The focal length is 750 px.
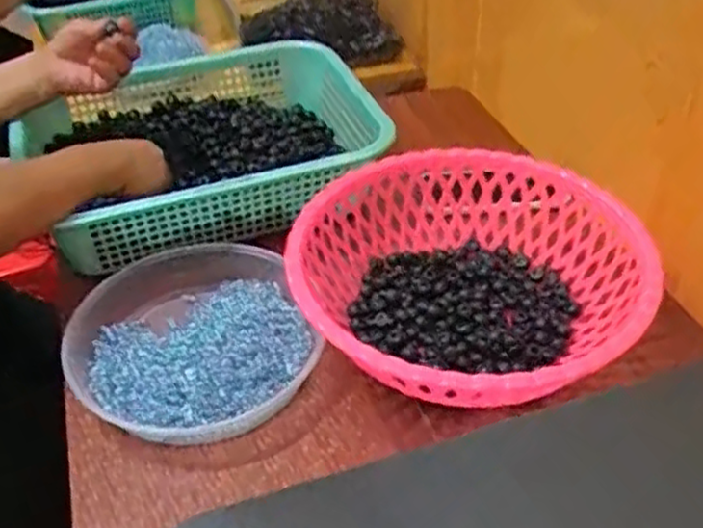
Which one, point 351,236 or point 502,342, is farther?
point 351,236

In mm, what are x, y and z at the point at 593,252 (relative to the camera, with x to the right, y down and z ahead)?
(225, -10, 699)

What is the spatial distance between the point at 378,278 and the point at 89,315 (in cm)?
27.8

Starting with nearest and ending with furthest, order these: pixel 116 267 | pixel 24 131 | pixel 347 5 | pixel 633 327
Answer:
pixel 633 327
pixel 116 267
pixel 24 131
pixel 347 5

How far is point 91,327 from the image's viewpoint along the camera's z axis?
72.1 centimetres

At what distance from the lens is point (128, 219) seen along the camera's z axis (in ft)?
2.374

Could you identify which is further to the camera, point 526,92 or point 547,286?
point 526,92

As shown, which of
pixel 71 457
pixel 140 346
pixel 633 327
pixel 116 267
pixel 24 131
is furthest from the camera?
pixel 24 131

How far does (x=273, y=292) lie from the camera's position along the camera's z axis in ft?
2.438

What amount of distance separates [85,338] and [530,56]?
62.4cm

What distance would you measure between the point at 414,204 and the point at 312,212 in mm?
120

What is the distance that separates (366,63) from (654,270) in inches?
26.49

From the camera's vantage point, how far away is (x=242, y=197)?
0.760m

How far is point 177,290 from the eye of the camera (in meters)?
0.783

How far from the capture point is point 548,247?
0.739 metres

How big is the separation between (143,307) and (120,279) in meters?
0.041

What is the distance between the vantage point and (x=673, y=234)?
27.97 inches

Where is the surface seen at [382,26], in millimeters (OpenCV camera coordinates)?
(50, -379, 1198)

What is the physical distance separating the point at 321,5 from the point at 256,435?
799 millimetres

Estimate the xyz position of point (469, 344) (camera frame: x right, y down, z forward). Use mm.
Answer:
(104, 71, 661)

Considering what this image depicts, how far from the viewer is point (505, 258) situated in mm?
757

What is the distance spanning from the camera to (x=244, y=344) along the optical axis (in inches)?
26.89

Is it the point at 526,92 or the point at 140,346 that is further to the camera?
the point at 526,92
